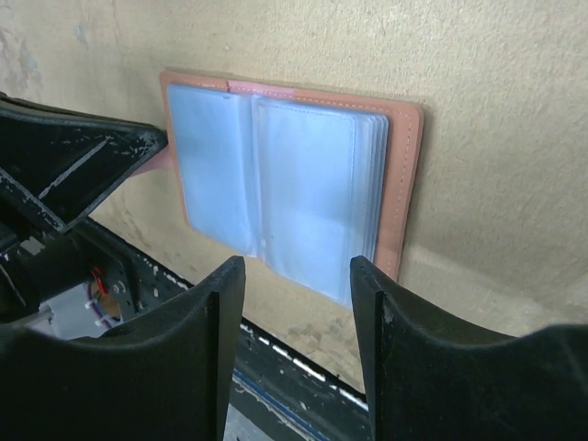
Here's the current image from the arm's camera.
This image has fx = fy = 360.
the point at [461, 59] camera range: 4.7 inches
depth reading for the point at [532, 43]: 4.2 inches
lens-to-point at [414, 37] distance: 4.9 inches
the point at [243, 63] range from camera: 6.9 inches
Euclidean distance the point at [532, 43] to the point at [414, 37]: 1.4 inches
depth reading for the point at [367, 382]: 4.4 inches
